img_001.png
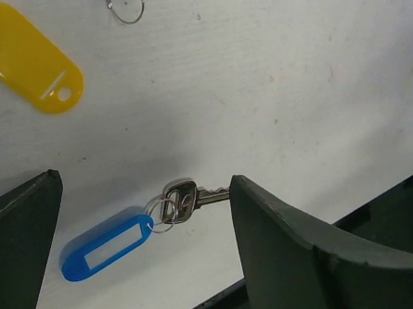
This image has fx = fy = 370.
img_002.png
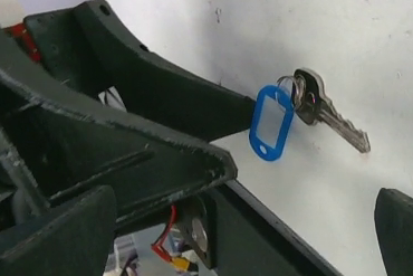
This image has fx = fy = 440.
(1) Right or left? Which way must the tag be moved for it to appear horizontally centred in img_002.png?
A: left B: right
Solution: A
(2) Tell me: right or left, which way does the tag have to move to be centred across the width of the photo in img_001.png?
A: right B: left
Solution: A
